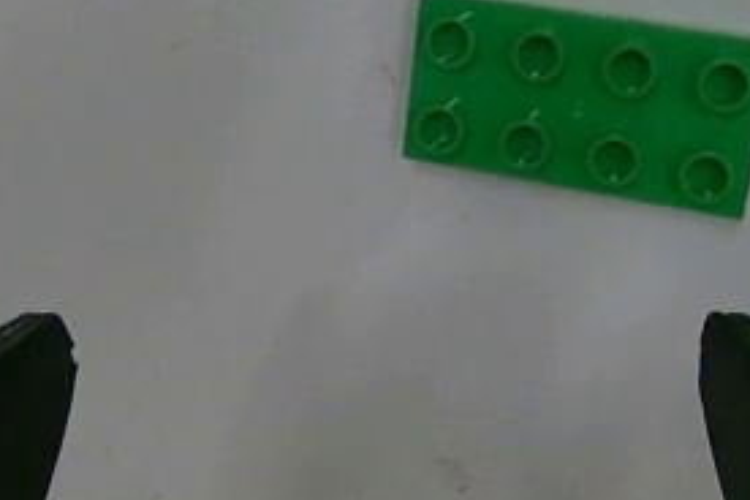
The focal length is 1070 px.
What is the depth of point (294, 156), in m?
0.215
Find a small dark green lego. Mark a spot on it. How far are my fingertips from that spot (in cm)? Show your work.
Where the fingertips would meet: at (376, 338), depth ≈ 14.9 cm
Small dark green lego: at (577, 99), depth ≈ 18.8 cm
Ahead = object depth − fingertip depth = 18.8 − 14.9 = 3.9 cm
Right of the fingertips ≈ 3.4 cm
Down from the fingertips ≈ -3.8 cm
Distance = √(ahead² + right² + down²) = √(3.9² + 3.4² + (-3.8)²) = 6.4 cm
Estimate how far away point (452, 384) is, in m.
0.219
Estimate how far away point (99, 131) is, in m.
0.226
